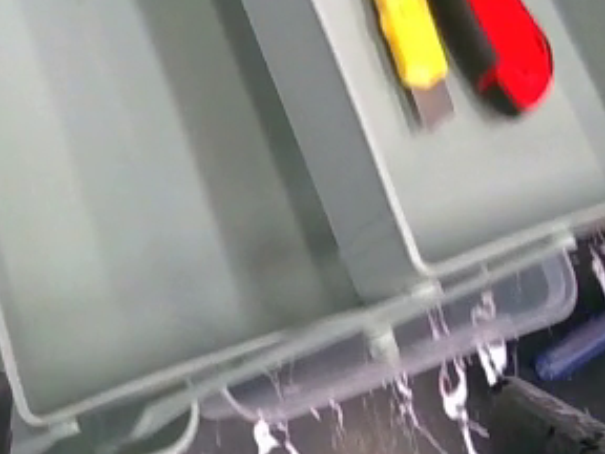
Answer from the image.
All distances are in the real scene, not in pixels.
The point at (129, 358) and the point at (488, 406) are 29.2 cm apart.
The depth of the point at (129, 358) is 32.3 cm.
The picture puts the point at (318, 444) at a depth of 47.8 cm.
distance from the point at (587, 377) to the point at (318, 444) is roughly 21.3 cm
